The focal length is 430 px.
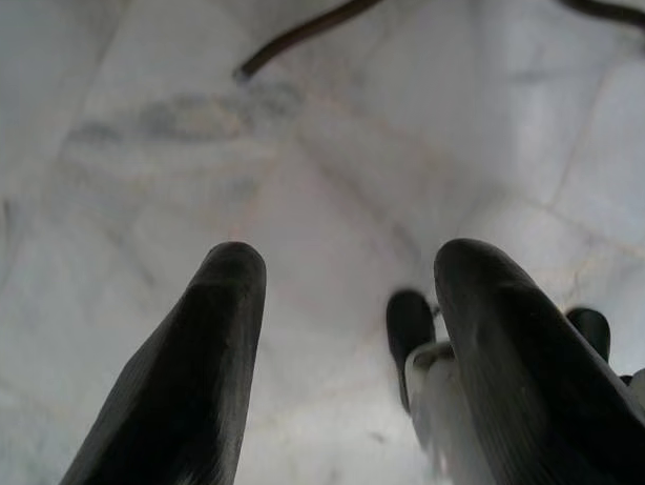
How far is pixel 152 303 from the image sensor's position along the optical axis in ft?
2.190

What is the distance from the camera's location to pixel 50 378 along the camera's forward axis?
2.230 ft

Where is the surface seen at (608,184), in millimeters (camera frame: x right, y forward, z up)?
(424, 630, 86)

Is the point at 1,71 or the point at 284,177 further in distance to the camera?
the point at 1,71

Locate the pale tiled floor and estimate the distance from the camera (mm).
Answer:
[195,149], 664 mm

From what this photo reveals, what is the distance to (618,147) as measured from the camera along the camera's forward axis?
0.631 m

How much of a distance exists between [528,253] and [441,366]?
15.74 inches

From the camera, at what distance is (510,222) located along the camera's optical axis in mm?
634

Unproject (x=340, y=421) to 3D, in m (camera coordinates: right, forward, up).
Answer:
(0.028, 0.646, -0.270)

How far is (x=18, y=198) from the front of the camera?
699mm

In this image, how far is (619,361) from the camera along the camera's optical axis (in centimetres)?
62.1

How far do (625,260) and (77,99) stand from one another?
90.2cm

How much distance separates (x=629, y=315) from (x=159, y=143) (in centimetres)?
75.1

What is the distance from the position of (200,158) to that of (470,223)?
0.422 meters

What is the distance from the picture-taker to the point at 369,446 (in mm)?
644

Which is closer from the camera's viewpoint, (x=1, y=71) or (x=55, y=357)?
(x=55, y=357)

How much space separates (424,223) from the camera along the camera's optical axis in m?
0.640
